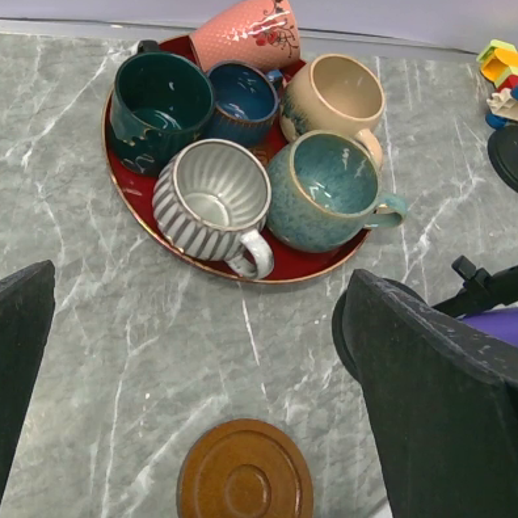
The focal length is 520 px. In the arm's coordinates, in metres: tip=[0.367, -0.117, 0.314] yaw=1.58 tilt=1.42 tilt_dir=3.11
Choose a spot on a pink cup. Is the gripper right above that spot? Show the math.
Pink cup: pixel (257, 33)
Where the gripper would land: (96, 426)
Error right in the image ≈ 0.101 m
Error up in the image ≈ 0.364 m
Image right, in the arm's axes = (cos(yaw), sin(yaw)) = (cos(1.58), sin(1.58)) = (-0.009, 1.000)
Image up, in the arm's axes = (-sin(yaw), cos(yaw)) = (-1.000, -0.009)
Move = error right × image right + error up × image up = 0.101 × (-0.009, 1.000) + 0.364 × (-1.000, -0.009) = (-0.365, 0.098) m
Goal = tip + move = (0.367, -0.117) + (-0.365, 0.098) = (0.002, -0.019) m
Length of the move = √((-0.365)² + 0.098²) = 0.378 m
Lined up (within 0.02 m)? 0.378 ≥ 0.02, so no
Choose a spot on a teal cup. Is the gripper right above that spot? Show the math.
Teal cup: pixel (324, 177)
Where the gripper would land: (96, 426)
Error right in the image ≈ 0.185 m
Error up in the image ≈ 0.234 m
Image right, in the arm's axes = (cos(yaw), sin(yaw)) = (cos(1.58), sin(1.58)) = (-0.009, 1.000)
Image up, in the arm's axes = (-sin(yaw), cos(yaw)) = (-1.000, -0.009)
Move = error right × image right + error up × image up = 0.185 × (-0.009, 1.000) + 0.234 × (-1.000, -0.009) = (-0.236, 0.183) m
Goal = tip + move = (0.367, -0.117) + (-0.236, 0.183) = (0.131, 0.066) m
Length of the move = √((-0.236)² + 0.183²) = 0.299 m
Lined up (within 0.02 m)? 0.299 ≥ 0.02, so no
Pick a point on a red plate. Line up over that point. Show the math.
Red plate: pixel (293, 265)
Where the gripper would land: (96, 426)
Error right in the image ≈ 0.163 m
Error up in the image ≈ 0.152 m
Image right, in the arm's axes = (cos(yaw), sin(yaw)) = (cos(1.58), sin(1.58)) = (-0.009, 1.000)
Image up, in the arm's axes = (-sin(yaw), cos(yaw)) = (-1.000, -0.009)
Move = error right × image right + error up × image up = 0.163 × (-0.009, 1.000) + 0.152 × (-1.000, -0.009) = (-0.153, 0.162) m
Goal = tip + move = (0.367, -0.117) + (-0.153, 0.162) = (0.214, 0.045) m
Length of the move = √((-0.153)² + 0.162²) = 0.223 m
Lined up before moving (within 0.02 m)? 0.223 ≥ 0.02, so no
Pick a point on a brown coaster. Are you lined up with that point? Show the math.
Brown coaster: pixel (245, 476)
Where the gripper would land: (96, 426)
Error right in the image ≈ 0.120 m
Error up in the image ≈ -0.032 m
Image right, in the arm's axes = (cos(yaw), sin(yaw)) = (cos(1.58), sin(1.58)) = (-0.009, 1.000)
Image up, in the arm's axes = (-sin(yaw), cos(yaw)) = (-1.000, -0.009)
Move = error right × image right + error up × image up = 0.120 × (-0.009, 1.000) + (-0.032) × (-1.000, -0.009) = (0.031, 0.120) m
Goal = tip + move = (0.367, -0.117) + (0.031, 0.120) = (0.398, 0.003) m
Length of the move = √(0.031² + 0.120²) = 0.124 m
Lined up (within 0.02 m)? 0.124 ≥ 0.02, so no
